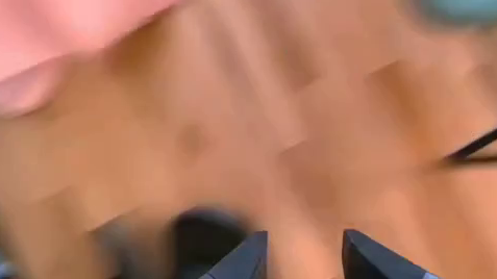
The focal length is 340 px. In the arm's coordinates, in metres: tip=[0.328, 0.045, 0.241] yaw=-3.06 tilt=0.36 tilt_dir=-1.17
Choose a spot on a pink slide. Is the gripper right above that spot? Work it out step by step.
Pink slide: pixel (7, 37)
Where the gripper would land: (313, 199)
Error right in the picture ≈ -0.280 m
Error up in the picture ≈ 0.150 m
Picture right, in the arm's axes = (cos(yaw), sin(yaw)) = (cos(-3.06), sin(-3.06)) = (-0.997, -0.082)
Picture up, in the arm's axes = (-sin(yaw), cos(yaw)) = (0.082, -0.997)
Move = error right * picture right + error up * picture up = -0.280 * (-0.997, -0.082) + 0.150 * (0.082, -0.997) = (0.291, -0.127) m
Goal = tip + move = (0.328, 0.045) + (0.291, -0.127) = (0.619, -0.082) m
Distance to move = sqrt(0.291^2 + (-0.127)^2) = 0.318 m
Lined up (within 0.02 m)? 0.318 >= 0.02, so no
